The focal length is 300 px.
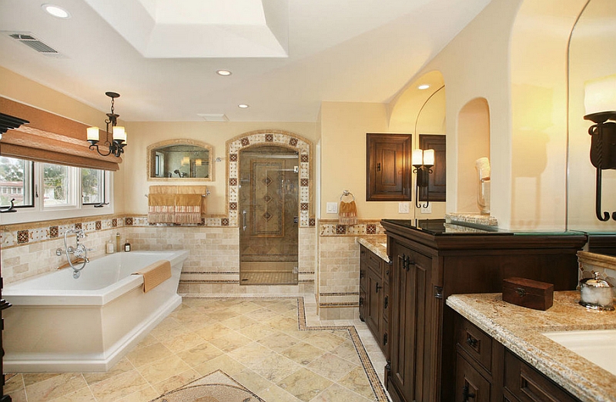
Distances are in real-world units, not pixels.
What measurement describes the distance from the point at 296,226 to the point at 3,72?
3397 millimetres

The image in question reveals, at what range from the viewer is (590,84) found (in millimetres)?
1290

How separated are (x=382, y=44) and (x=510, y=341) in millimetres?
1904

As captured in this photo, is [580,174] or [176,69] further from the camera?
[176,69]

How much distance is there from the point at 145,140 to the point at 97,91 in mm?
1262

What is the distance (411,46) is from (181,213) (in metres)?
3.36

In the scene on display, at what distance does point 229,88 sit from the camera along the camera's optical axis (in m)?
2.94

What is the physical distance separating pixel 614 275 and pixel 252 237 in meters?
3.96

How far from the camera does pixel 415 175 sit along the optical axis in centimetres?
336

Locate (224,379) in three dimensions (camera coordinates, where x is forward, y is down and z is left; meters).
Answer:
(2.33, 1.39, 0.65)

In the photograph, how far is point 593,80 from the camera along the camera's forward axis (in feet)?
4.37

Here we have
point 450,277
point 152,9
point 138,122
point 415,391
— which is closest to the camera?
point 450,277

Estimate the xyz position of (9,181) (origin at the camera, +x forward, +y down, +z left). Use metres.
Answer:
(2.68, -0.18, 2.69)

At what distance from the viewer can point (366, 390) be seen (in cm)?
219

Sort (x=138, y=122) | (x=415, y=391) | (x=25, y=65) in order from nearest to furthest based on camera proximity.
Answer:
1. (x=415, y=391)
2. (x=25, y=65)
3. (x=138, y=122)

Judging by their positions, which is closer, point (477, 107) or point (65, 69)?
point (477, 107)

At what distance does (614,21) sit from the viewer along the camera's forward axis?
1320 millimetres

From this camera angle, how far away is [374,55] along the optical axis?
2236 millimetres

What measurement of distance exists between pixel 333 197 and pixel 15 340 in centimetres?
304

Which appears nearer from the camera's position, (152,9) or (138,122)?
(152,9)

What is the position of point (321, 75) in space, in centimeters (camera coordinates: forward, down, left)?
(262, -110, -12)

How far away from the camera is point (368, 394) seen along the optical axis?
2146 mm

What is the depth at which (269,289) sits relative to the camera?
4.29 m
